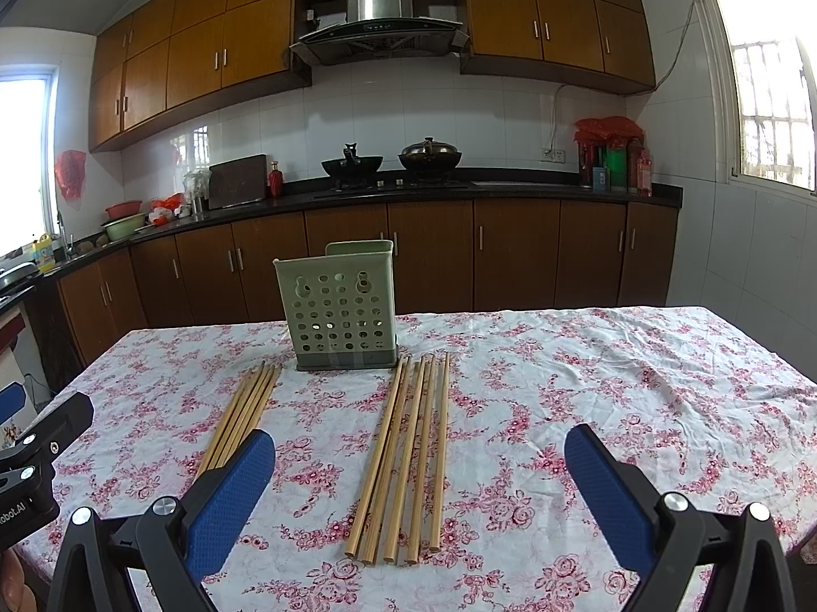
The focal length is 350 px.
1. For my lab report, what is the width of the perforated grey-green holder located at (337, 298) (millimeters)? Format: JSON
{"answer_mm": 125}
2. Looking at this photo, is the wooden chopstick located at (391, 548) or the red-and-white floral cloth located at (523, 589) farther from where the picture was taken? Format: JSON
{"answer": "wooden chopstick"}
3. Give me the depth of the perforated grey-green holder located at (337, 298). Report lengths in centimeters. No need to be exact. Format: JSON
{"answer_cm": 37}
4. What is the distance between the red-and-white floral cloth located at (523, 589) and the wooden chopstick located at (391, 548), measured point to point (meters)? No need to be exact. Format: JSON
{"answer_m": 0.09}
